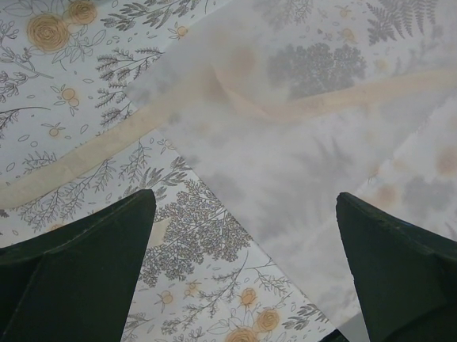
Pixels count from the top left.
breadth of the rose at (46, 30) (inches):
1.5
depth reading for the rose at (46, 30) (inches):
12.5
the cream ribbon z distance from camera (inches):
13.7
